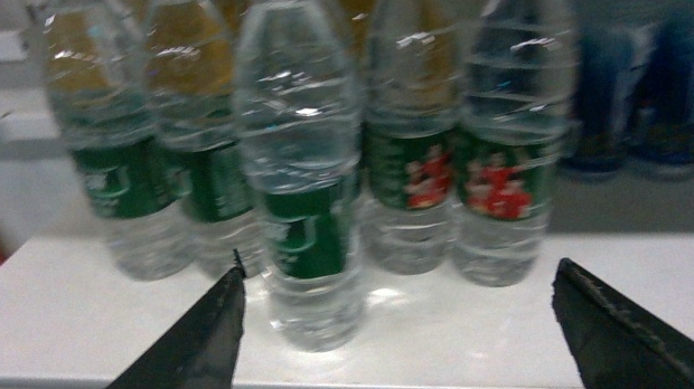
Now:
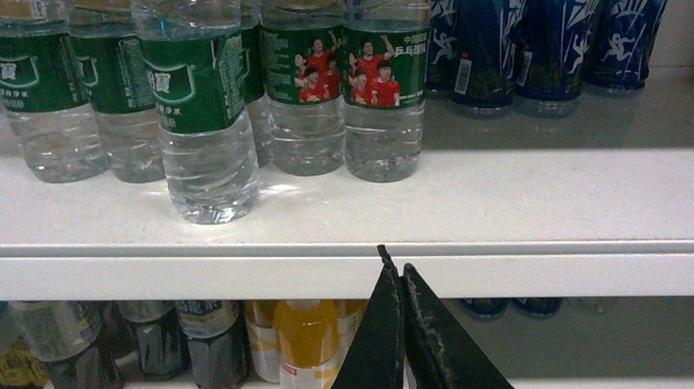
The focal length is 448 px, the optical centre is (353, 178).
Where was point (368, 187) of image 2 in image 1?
[482, 293]
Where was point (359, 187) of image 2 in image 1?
[471, 294]
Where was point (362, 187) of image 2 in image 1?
[474, 294]
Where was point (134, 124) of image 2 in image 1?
[227, 234]
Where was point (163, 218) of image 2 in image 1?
[263, 340]
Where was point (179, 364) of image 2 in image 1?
out of view
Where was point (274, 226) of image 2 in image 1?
[387, 355]
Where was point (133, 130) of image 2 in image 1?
[226, 237]
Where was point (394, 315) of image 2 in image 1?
on the gripper
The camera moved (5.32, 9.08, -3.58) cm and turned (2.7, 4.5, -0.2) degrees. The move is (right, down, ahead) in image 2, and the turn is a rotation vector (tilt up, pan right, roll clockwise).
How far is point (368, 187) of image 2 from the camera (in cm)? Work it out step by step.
Same point in image 1: (482, 293)
Lens distortion: small
Without the rotation = (482, 293) rotated by (-2.7, -4.5, 0.2) degrees = (446, 314)
Shift in y = 314 - 187 = 127 px
Pixels from centre = 314 - 178 = 136 px
Depth = (focal length · move down - pixels from centre · move ahead) / shift = (448 · 9.08 - 136 · (-3.58)) / 127 = (4067.84 - (-486.88)) / 127 = 4554.72 / 127 = 35.9 cm
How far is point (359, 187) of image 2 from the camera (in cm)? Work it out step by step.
Same point in image 1: (471, 294)
Lens distortion: small
Without the rotation = (471, 294) rotated by (-2.7, -4.5, 0.2) degrees = (435, 315)
Shift in y = 315 - 187 = 128 px
Pixels from centre = 315 - 178 = 137 px
Depth = (focal length · move down - pixels from centre · move ahead) / shift = (448 · 9.08 - 137 · (-3.58)) / 128 = (4067.84 - (-490.46)) / 128 = 4558.3 / 128 = 35.6 cm
